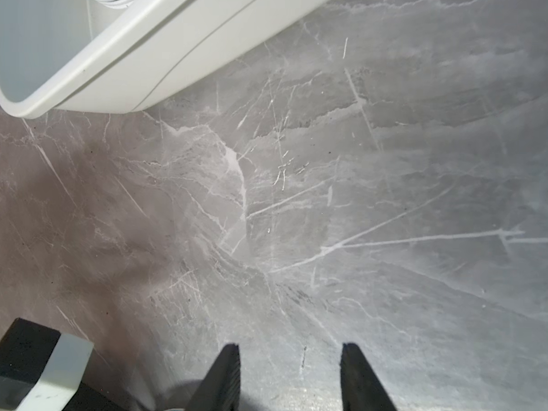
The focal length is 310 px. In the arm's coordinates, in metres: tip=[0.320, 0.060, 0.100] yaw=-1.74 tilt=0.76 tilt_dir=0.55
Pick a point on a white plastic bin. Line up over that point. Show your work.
White plastic bin: pixel (225, 13)
Spot straight below the gripper: (370, 293)
Error right in the picture: about -0.053 m
Error up in the picture: about 0.137 m
Picture right, in the arm's axes = (cos(yaw), sin(yaw)) = (cos(-1.74), sin(-1.74)) = (-0.168, -0.986)
Picture up, in the arm's axes = (-sin(yaw), cos(yaw)) = (0.986, -0.168)
Move = error right * picture right + error up * picture up = -0.053 * (-0.168, -0.986) + 0.137 * (0.986, -0.168) = (0.144, 0.029) m
New position = tip + move = (0.320, 0.060) + (0.144, 0.029) = (0.464, 0.089) m
Distance to move = sqrt(0.144^2 + 0.029^2) = 0.147 m
Lined up before the move (within 0.02 m)? 0.147 >= 0.02, so no
